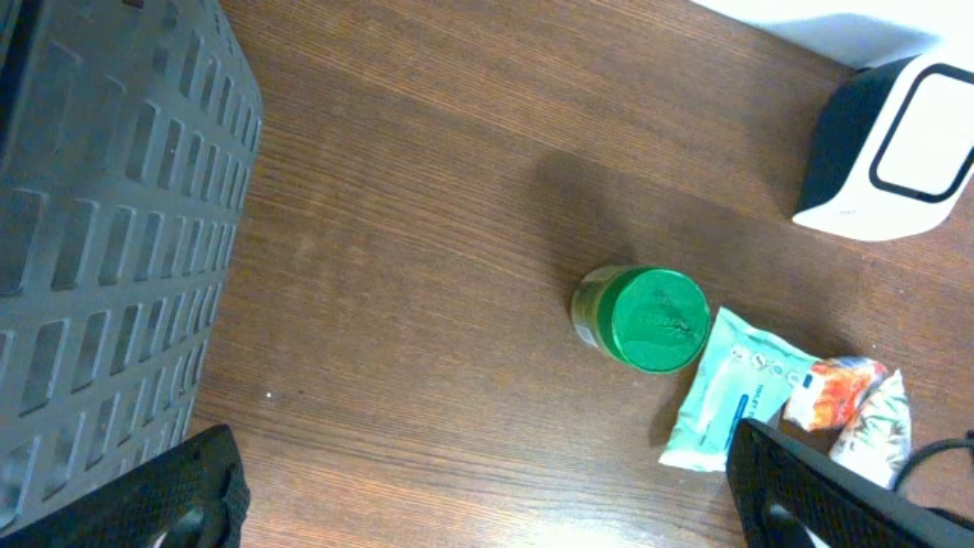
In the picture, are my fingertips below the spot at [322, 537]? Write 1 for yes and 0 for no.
0
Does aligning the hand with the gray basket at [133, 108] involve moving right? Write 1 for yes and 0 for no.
0
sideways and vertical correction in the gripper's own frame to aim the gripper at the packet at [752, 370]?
right: 20.5 cm, down: 16.2 cm
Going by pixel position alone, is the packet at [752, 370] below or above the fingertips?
above
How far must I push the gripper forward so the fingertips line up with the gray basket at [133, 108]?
about 9.7 cm
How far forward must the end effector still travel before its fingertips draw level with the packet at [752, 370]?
about 23.9 cm
